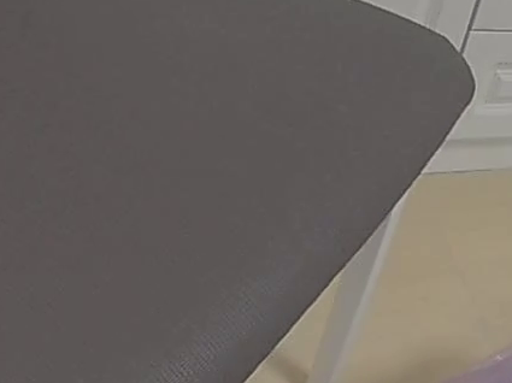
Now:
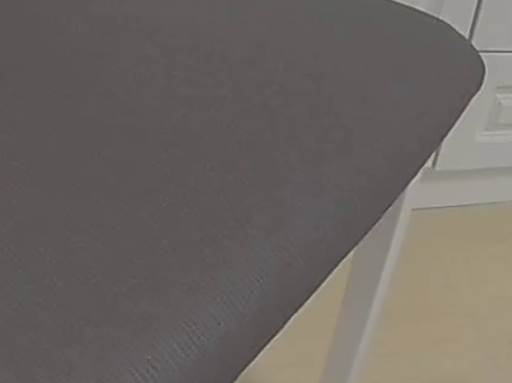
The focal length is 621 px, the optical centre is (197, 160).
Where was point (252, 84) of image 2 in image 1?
[267, 109]
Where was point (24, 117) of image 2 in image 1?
[72, 141]
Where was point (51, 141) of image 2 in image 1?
[97, 166]
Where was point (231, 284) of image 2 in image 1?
[250, 299]
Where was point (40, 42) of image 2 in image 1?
[78, 61]
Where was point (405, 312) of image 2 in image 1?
[401, 274]
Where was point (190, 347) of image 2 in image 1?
[218, 351]
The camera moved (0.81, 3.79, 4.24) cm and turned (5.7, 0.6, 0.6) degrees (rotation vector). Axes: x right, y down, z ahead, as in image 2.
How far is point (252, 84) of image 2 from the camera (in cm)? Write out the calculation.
In image 1: (267, 109)
Lens distortion: small
With the camera's turn undone = (267, 109) rotated by (-5.7, -0.6, -0.6) degrees = (260, 170)
Shift in y = 170 - 84 = 86 px
Pixels from centre = 170 - 160 = 10 px
Depth = (focal length · move down - pixels from centre · move ahead) / shift = (621 · 3.79 - 10 · 4.24) / 86 = (2353.59 - 42.4) / 86 = 2311.19 / 86 = 26.9 cm
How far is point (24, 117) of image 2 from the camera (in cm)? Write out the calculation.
In image 1: (72, 141)
Lens distortion: small
With the camera's turn undone = (72, 141) rotated by (-5.7, -0.6, -0.6) degrees = (65, 204)
Shift in y = 204 - 117 = 87 px
Pixels from centre = 204 - 160 = 44 px
Depth = (focal length · move down - pixels from centre · move ahead) / shift = (621 · 3.79 - 44 · 4.24) / 87 = (2353.59 - 186.56) / 87 = 2167.03 / 87 = 24.9 cm
